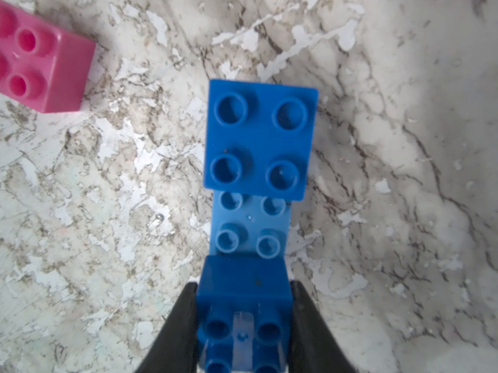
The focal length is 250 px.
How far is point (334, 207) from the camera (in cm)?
11.5
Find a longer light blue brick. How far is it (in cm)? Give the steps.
Location: (251, 225)
Edges: (211, 222), (289, 228)
Apparent size = sqrt((289 - 211)^2 + (228 - 222)^2) = 78 px
True size ≈ 2.7 cm
Depth = focal length * true size / apparent size = 250 * 2.7 / 78 = 8.7 cm
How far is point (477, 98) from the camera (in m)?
0.10
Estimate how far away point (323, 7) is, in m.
0.10
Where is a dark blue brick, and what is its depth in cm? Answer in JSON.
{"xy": [243, 293], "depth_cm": 7.3}
